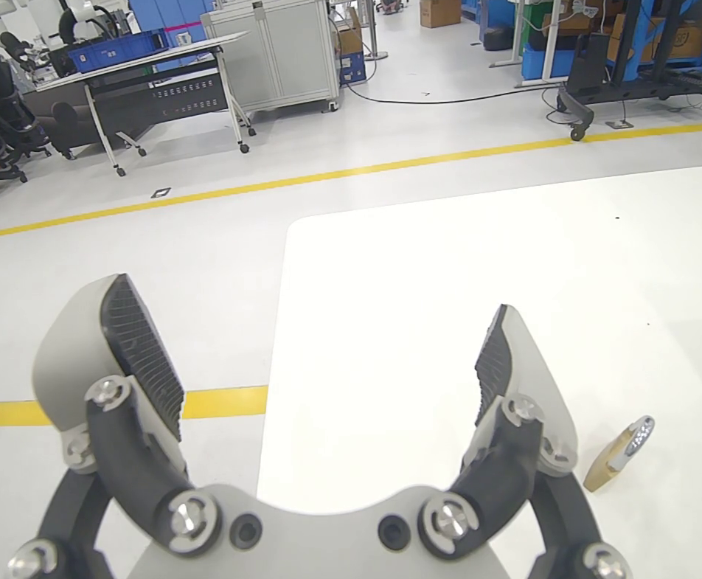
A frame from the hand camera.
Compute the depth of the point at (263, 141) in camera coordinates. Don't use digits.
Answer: Two hundred seventy-one centimetres
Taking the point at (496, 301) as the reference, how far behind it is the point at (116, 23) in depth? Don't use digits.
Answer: Two hundred thirty-eight centimetres
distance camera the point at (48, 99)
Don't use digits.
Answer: Two hundred seventy-four centimetres
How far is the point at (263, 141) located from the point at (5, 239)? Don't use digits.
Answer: One hundred ninety-seven centimetres
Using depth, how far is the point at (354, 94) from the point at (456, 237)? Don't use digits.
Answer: Three hundred twenty-seven centimetres
